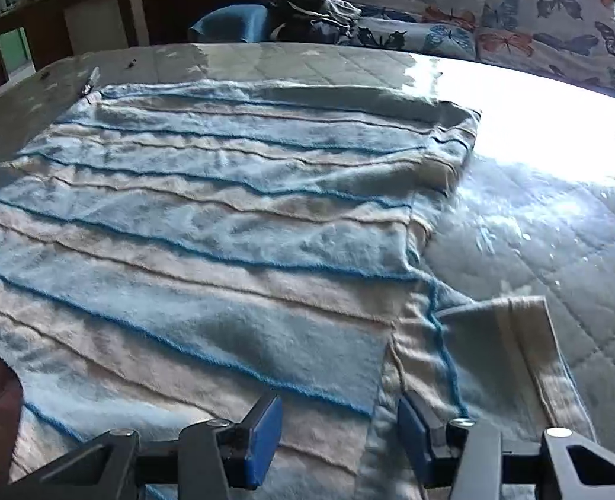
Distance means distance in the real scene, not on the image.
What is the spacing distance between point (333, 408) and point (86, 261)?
0.611 feet

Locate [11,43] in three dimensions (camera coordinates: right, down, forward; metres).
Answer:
(-2.956, -2.146, 3.341)

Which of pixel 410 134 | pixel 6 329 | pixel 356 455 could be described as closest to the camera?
pixel 356 455

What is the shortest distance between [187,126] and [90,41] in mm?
2955

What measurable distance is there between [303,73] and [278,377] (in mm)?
387

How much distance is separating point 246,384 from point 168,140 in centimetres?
26.9

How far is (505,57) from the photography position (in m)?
1.46

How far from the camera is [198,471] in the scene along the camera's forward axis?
0.235ft

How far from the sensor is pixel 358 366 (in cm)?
18.2

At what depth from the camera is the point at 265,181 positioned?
306 mm

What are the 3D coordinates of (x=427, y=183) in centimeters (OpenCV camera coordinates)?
(7.6, -4.4, 27.6)

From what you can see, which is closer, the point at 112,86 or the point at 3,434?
the point at 3,434

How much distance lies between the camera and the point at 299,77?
1.521 ft

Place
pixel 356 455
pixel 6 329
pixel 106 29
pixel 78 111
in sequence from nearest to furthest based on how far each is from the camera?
pixel 356 455
pixel 6 329
pixel 78 111
pixel 106 29

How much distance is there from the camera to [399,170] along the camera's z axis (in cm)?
28.0

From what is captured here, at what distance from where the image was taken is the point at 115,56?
65.9cm

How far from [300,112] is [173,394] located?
0.28 m

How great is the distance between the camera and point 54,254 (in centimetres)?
26.8

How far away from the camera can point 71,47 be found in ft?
8.81

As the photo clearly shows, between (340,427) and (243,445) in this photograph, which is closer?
(243,445)

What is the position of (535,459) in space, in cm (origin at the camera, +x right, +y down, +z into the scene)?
(4.7, 4.3, 7.6)

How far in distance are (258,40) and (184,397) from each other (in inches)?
59.39

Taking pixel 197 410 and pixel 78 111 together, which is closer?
pixel 197 410
